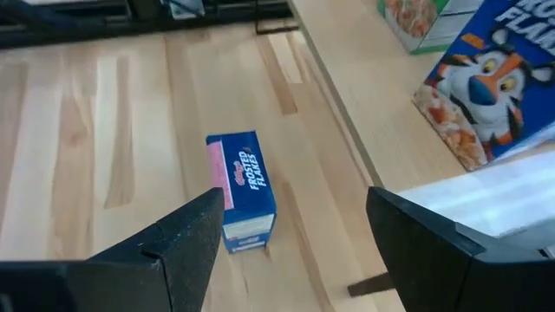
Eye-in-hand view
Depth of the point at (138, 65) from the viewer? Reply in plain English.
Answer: The distance between the camera and the point at (138, 65) comes out to 41.4 cm.
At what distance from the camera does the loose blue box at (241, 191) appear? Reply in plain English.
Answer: The picture puts the loose blue box at (241, 191) at a depth of 20.0 cm.
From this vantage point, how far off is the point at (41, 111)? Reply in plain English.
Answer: From where the picture was taken, the point at (41, 111) is about 36.2 cm away.
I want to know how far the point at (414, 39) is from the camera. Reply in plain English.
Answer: The distance between the lens and the point at (414, 39) is 24.2 cm.
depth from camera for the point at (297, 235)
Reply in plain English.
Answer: The point at (297, 235) appears at a camera distance of 31.0 cm.
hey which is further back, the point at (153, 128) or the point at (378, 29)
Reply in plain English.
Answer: Of the point at (153, 128) and the point at (378, 29), the more distant from the viewpoint is the point at (153, 128).
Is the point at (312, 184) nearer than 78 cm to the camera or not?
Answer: yep
